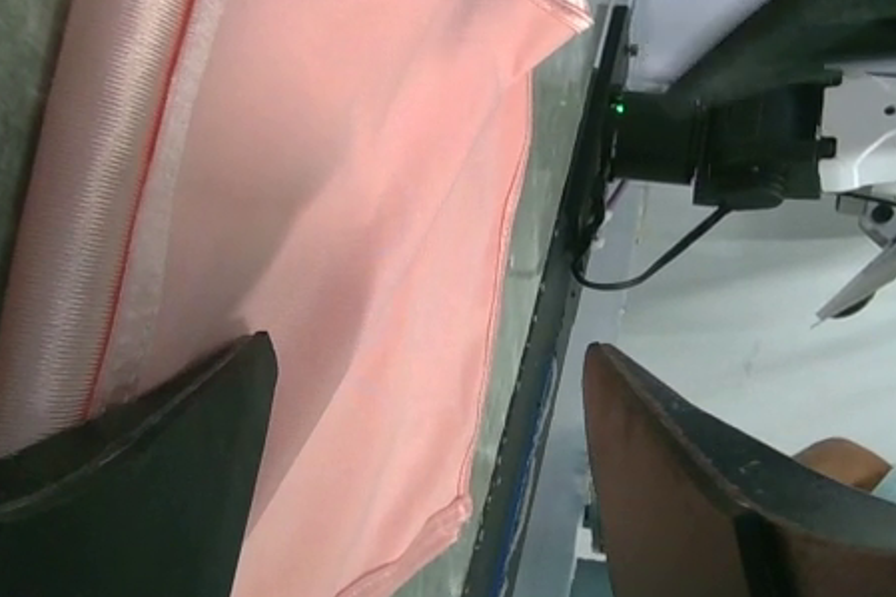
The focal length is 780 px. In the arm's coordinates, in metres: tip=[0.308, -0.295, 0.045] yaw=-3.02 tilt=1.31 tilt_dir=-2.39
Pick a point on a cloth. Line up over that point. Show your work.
Cloth: at (322, 4)
Going straight down, the gripper lands at: (265, 334)
Offset right in the image: about 0.024 m
Offset up in the image: about 0.065 m
Image right, in the arm's axes = (cos(yaw), sin(yaw)) = (cos(-3.02), sin(-3.02)) = (-0.993, -0.121)
Image up, in the arm's axes = (-sin(yaw), cos(yaw)) = (0.121, -0.993)
Move = offset right * image right + offset up * image up = 0.024 * (-0.993, -0.121) + 0.065 * (0.121, -0.993) = (-0.016, -0.067) m
New position = tip + move = (0.308, -0.295) + (-0.016, -0.067) = (0.292, -0.362) m
Length of the move = sqrt((-0.016)^2 + (-0.067)^2) = 0.069 m
Lined up before the move (within 0.02 m)? 0.069 >= 0.02, so no
